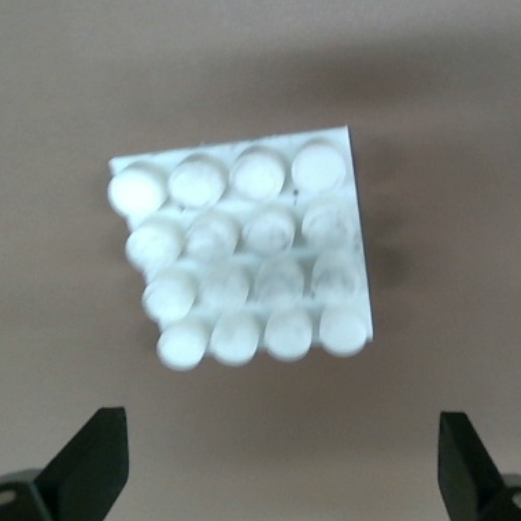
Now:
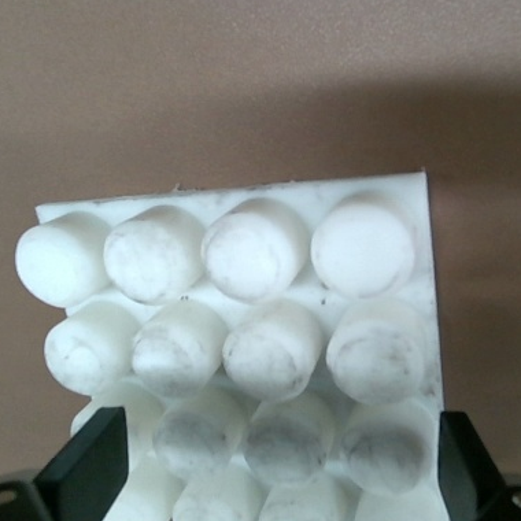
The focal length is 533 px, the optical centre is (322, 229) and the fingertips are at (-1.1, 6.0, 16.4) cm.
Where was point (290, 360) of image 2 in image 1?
[283, 231]
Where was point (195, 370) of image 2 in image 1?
[227, 245]
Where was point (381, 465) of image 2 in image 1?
[334, 285]
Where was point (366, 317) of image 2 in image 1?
[322, 204]
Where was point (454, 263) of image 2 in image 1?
[366, 175]
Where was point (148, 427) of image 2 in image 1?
[194, 288]
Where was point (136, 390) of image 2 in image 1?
[185, 265]
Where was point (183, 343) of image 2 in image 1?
[219, 230]
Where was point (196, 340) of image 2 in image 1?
[226, 228]
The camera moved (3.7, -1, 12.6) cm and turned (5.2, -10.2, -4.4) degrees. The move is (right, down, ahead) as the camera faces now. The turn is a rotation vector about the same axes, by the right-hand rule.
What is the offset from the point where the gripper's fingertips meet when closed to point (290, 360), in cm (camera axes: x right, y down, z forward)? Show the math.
Same point in image 1: (283, 231)
Lens distortion: small
With the camera's turn undone = (283, 231) rotated by (-5.2, 10.2, 4.4) degrees = (376, 280)
Shift in x = 376 − 290 = 86 px
Pixels from centre = 376 − 322 = 54 px
Depth = (focal length × move right − pixels from centre × move ahead) / shift = (533 × 3.7 − 54 × 12.6) / 86 = (1972.1 − 680.4) / 86 = 1291.7 / 86 = 15.0 cm
Right of the camera = (x − centre x) × depth / focal length = (290 − 322) × 15.0 / 533 = -0.9 cm
Down from the camera = (y − centre y) × depth / focal length = (360 − 229) × 15.0 / 533 = 3.7 cm
Offset = (right, down, depth) − fingertips = (-0.9, 3.7, 15.0) − (-1.1, 6.0, 16.4) = (0.2, -2.3, -1.4) cm
Would the fingertips close on that exact spot? no
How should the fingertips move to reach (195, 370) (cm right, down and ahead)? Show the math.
Same point in image 1: (227, 245)
Lens distortion: small
With the camera's turn undone = (227, 245) rotated by (-5.2, 10.2, 4.4) degrees = (320, 289)
Shift in x = 320 − 195 = 125 px
Pixels from centre = 320 − 322 = -2 px
Depth = (focal length × move right − pixels from centre × move ahead) / shift = (533 × 3.7 − (-2) × 12.6) / 125 = (1972.1 − (-25.2)) / 125 = 1997.3 / 125 = 16.0 cm
Right of the camera = (x − centre x) × depth / focal length = (195 − 322) × 16.0 / 533 = -3.8 cm
Down from the camera = (y − centre y) × depth / focal length = (370 − 229) × 16.0 / 533 = 4.2 cm
Offset = (right, down, depth) − fingertips = (-3.8, 4.2, 16.0) − (-1.1, 6.0, 16.4) = (-2.7, -1.8, -0.4) cm
Would the fingertips close on that exact spot? maybe
